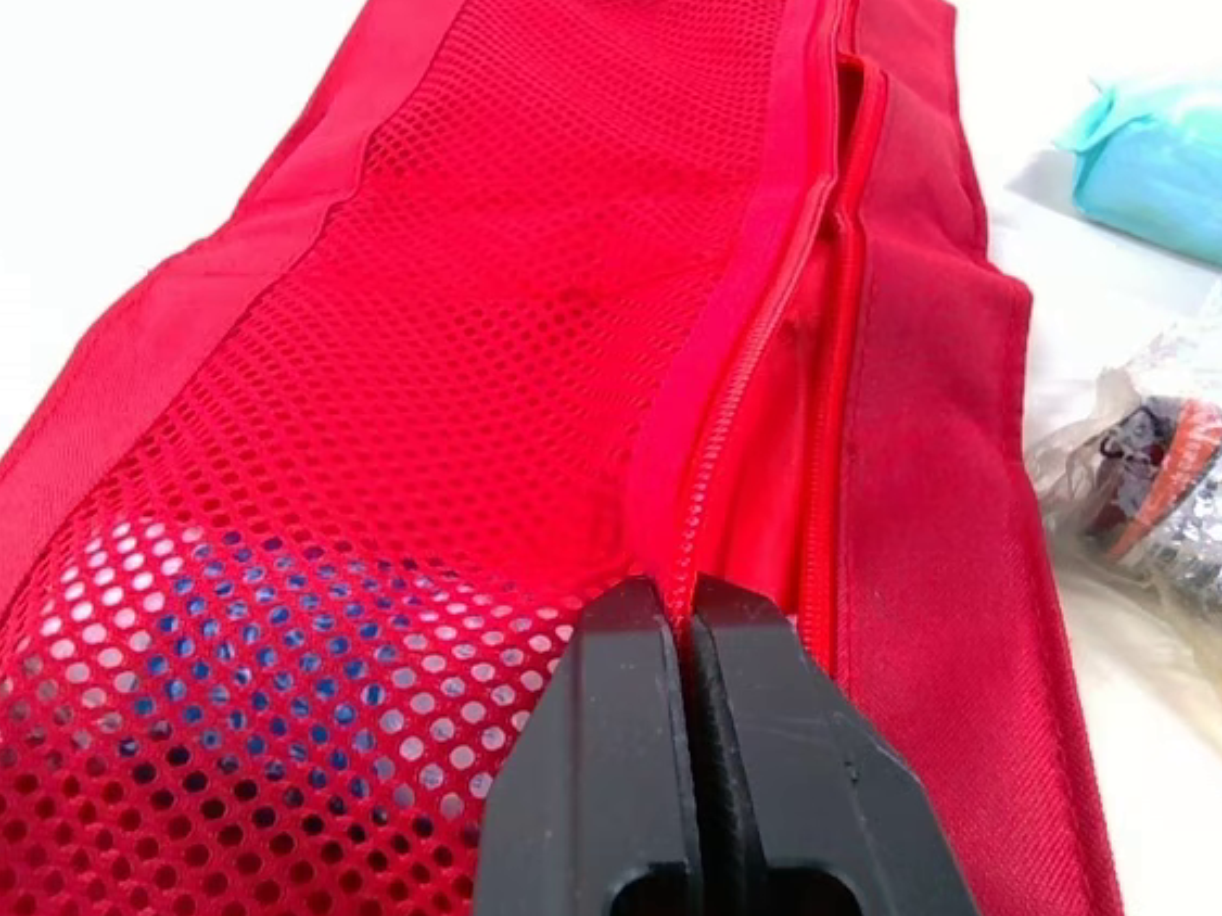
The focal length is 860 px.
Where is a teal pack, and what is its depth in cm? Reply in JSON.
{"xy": [1177, 170], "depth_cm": 19.1}
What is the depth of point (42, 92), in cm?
25.4
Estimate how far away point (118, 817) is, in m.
0.089
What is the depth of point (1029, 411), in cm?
16.3
